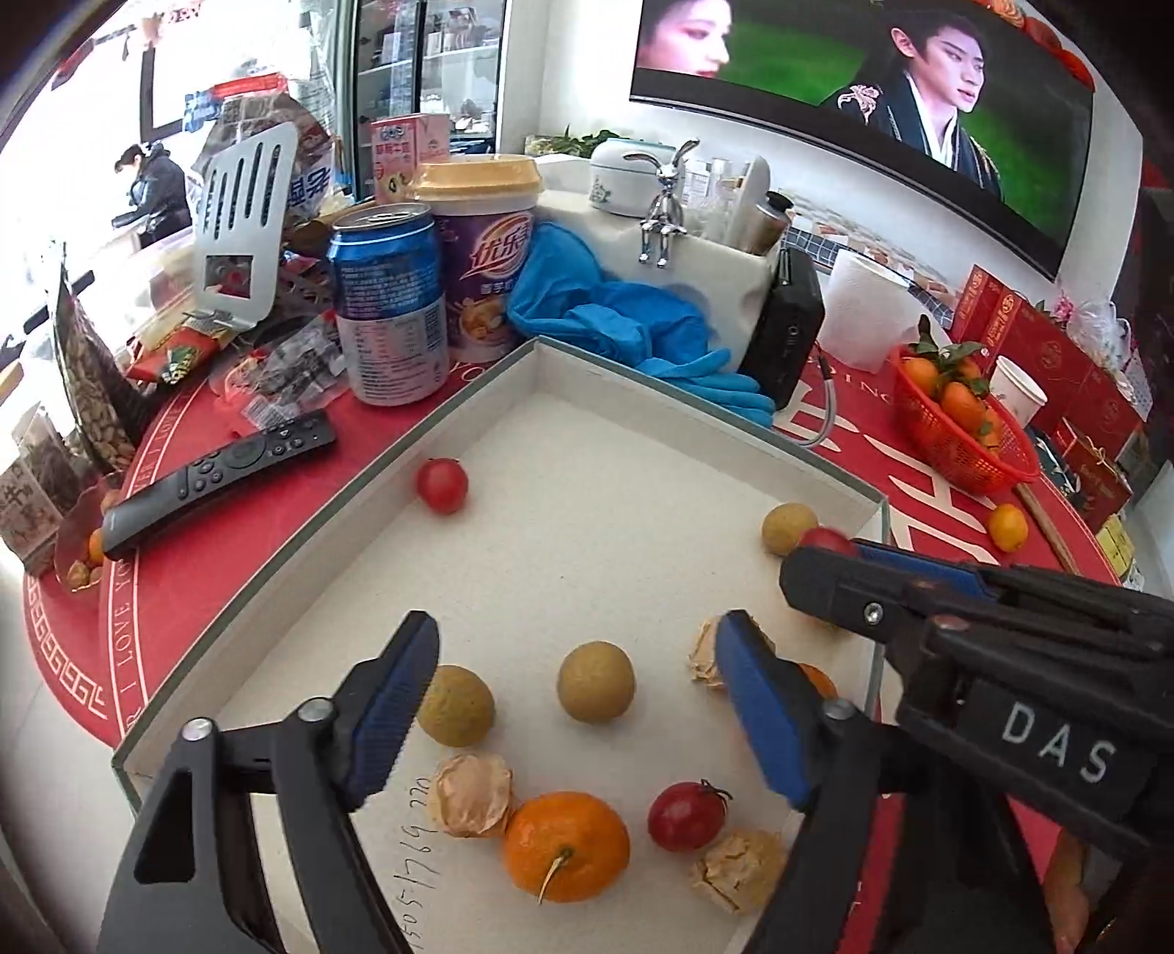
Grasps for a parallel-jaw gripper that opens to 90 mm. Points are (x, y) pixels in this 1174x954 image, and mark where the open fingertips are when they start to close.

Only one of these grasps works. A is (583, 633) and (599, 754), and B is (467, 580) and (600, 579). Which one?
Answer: A

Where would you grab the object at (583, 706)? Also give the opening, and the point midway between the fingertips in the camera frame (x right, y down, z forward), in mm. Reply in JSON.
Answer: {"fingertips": [[528, 664], [652, 720]], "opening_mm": 46, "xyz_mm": [5, 64, 142]}

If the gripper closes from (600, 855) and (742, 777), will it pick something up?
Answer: No

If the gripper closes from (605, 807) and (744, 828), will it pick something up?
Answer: No

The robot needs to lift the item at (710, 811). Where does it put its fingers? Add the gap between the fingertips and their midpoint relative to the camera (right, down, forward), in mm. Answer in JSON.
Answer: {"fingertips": [[674, 754], [681, 878]], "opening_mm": 45, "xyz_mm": [33, 101, 116]}

